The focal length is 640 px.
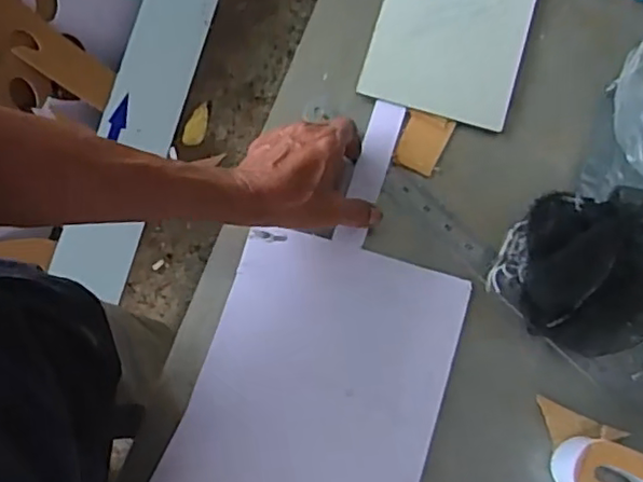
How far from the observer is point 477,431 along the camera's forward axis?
57.0cm

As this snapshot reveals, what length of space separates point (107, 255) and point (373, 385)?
2.871 ft

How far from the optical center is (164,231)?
1353 mm

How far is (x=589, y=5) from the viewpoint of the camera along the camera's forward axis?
65.8 centimetres

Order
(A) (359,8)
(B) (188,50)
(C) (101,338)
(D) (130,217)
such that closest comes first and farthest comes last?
(D) (130,217)
(C) (101,338)
(A) (359,8)
(B) (188,50)

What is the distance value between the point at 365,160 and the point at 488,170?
114 mm

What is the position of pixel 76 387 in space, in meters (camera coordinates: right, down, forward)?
(-0.154, 0.092, 0.389)

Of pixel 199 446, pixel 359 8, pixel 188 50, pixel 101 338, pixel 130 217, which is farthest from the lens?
pixel 188 50

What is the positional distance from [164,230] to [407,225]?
86.4cm

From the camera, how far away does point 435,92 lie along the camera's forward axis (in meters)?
0.616

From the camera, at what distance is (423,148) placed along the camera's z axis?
60.7cm

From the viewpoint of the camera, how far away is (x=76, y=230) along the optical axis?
1261 millimetres

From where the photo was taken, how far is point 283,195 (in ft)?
1.602

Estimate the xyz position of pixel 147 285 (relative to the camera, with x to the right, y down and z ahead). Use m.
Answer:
(-0.362, 0.092, 1.310)

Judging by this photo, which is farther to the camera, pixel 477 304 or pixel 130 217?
pixel 477 304

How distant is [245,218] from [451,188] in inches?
8.40

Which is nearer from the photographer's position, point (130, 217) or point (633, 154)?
point (130, 217)

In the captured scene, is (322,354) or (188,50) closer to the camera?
(322,354)

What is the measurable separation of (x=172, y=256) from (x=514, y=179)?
0.885m

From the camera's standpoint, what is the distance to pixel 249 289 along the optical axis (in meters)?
0.574

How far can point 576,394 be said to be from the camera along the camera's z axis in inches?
22.12

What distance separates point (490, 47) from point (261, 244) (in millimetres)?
286

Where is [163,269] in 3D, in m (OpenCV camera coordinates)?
(-0.331, 0.059, 1.326)
